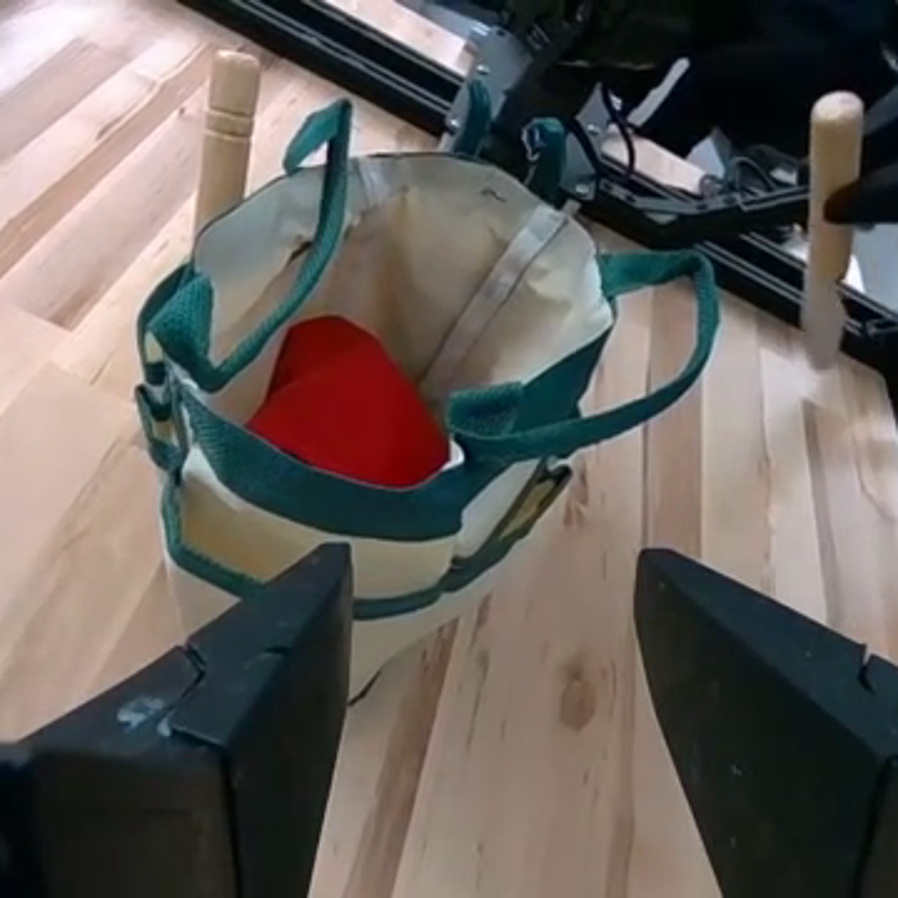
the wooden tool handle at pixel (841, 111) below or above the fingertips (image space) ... Above
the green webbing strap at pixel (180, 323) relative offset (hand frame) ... Left by 8 cm, up by 1 cm and forward by 13 cm
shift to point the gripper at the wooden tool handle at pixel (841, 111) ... Right by 14 cm and up by 7 cm
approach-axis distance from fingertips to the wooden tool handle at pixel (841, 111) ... 22 cm
